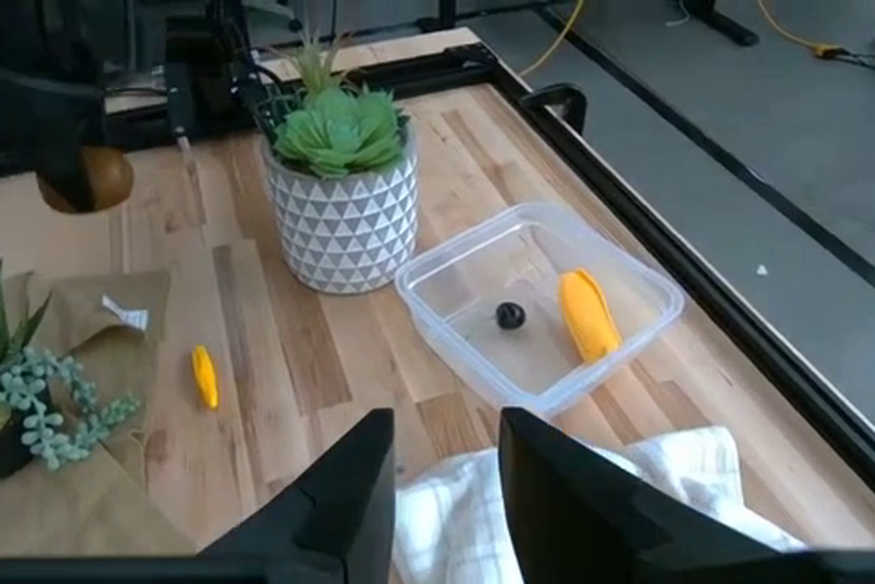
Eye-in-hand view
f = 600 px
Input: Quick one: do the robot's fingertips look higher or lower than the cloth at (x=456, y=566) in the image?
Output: higher
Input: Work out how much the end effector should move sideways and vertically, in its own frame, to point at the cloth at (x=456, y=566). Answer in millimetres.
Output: right 23 mm, down 194 mm
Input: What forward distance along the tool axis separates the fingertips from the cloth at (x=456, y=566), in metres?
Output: ~0.178 m
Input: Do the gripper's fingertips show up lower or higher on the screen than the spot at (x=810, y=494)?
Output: higher
